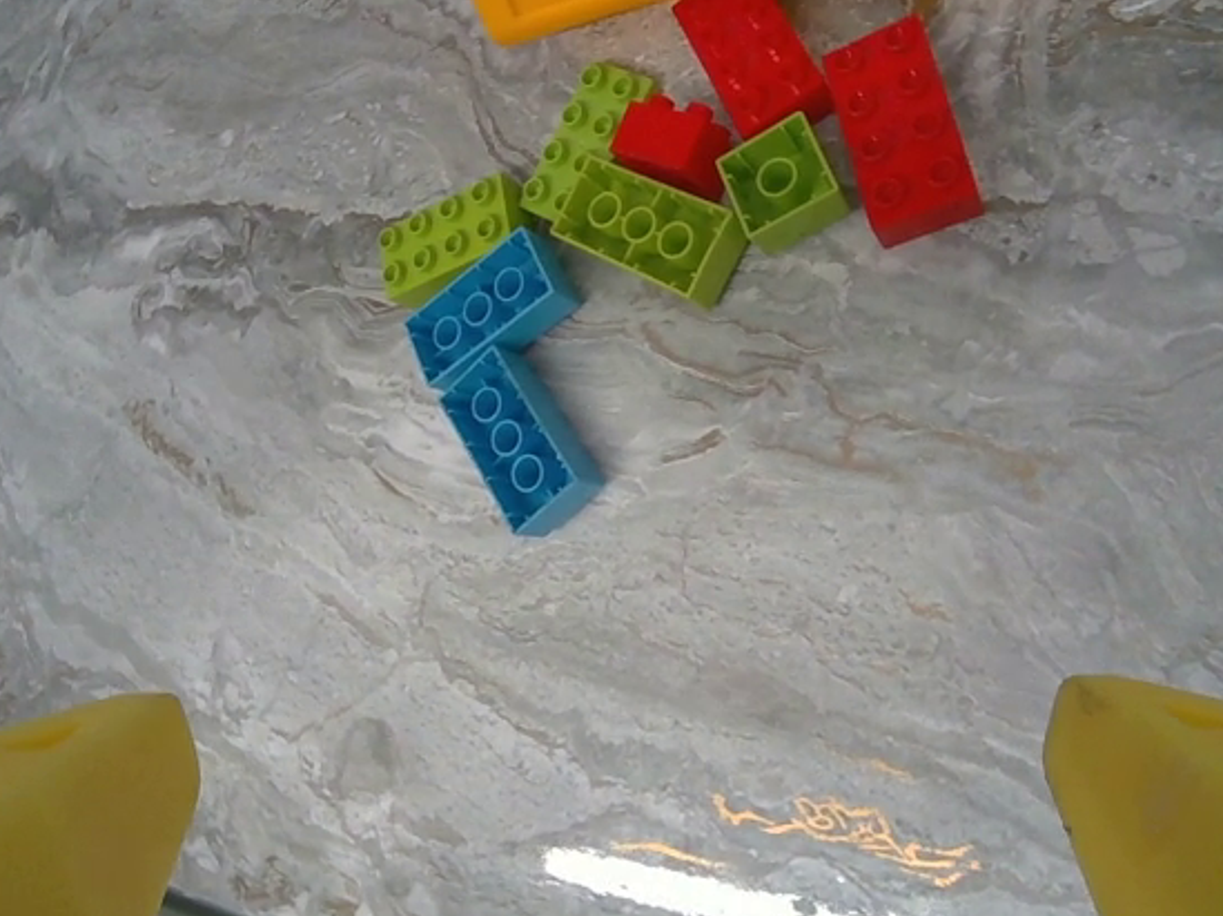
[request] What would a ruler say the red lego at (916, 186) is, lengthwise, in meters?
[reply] Taking its longest dimension, the red lego at (916, 186) measures about 0.066 meters.
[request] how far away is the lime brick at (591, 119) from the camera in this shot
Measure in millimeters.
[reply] The lime brick at (591, 119) has a depth from the camera of 333 millimeters.
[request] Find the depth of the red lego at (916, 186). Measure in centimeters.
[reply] From the viewpoint of this photo, the red lego at (916, 186) is 25.7 centimeters away.
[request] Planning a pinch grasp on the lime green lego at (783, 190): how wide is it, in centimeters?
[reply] The real-world width of the lime green lego at (783, 190) is close to 3.2 centimeters.
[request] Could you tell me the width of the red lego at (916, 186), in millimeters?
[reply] The red lego at (916, 186) is roughly 31 millimeters across.
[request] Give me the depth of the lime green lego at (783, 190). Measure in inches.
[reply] In this image, the depth of the lime green lego at (783, 190) is roughly 11.3 inches.
